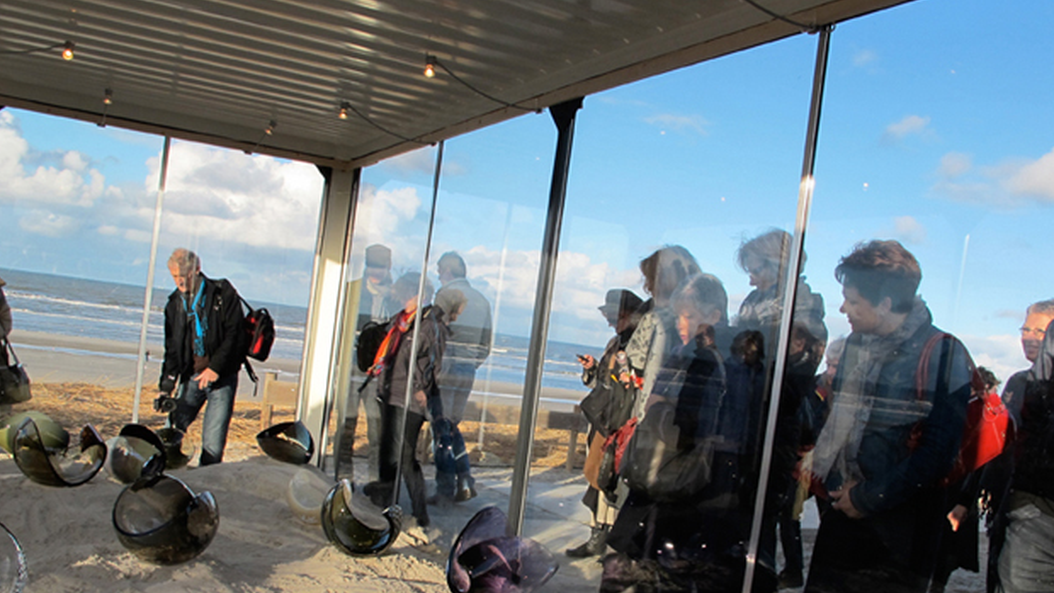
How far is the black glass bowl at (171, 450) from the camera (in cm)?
639.1
